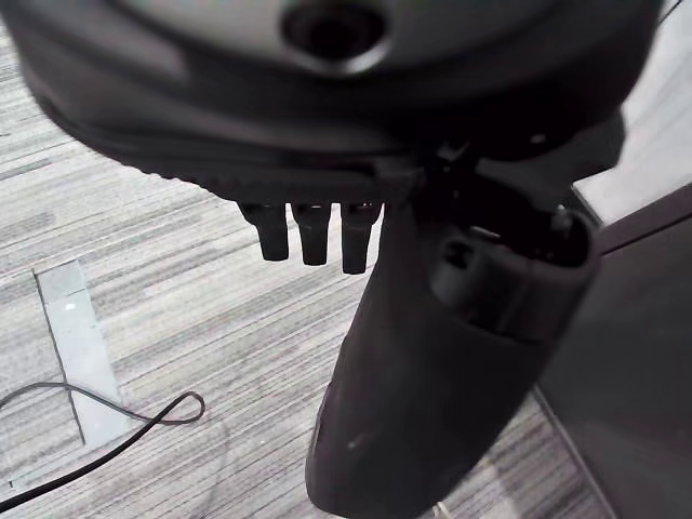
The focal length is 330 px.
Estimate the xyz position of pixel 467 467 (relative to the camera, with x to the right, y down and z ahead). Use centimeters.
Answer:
(2.7, 4.4, 7.2)

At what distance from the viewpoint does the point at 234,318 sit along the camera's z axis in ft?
1.950

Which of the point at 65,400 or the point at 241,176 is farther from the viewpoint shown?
the point at 65,400

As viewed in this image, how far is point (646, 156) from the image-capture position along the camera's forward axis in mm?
586

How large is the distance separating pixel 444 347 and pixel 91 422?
2.210 ft

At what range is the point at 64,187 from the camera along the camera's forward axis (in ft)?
2.111

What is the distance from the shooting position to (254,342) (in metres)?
0.584

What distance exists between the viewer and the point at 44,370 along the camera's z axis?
1.770ft

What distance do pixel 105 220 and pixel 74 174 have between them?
0.423 feet

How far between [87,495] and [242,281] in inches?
15.77

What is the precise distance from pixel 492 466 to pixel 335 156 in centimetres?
65.2

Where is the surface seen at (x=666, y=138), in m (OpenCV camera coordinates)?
(0.548, -0.226, 0.547)

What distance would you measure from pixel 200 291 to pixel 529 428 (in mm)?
641

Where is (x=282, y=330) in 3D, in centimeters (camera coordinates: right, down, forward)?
(-11.6, 10.9, 59.0)

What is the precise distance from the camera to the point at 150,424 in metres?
0.533

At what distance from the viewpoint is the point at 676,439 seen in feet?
0.752

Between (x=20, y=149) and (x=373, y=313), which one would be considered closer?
(x=373, y=313)

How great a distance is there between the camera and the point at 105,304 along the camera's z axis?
0.584 metres

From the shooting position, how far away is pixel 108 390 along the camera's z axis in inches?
21.34

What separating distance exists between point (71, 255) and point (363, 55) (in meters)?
0.763

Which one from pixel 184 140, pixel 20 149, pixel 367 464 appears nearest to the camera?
pixel 184 140

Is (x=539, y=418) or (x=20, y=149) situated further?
(x=20, y=149)

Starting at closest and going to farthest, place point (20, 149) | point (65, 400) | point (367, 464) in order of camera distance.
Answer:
point (367, 464) < point (65, 400) < point (20, 149)
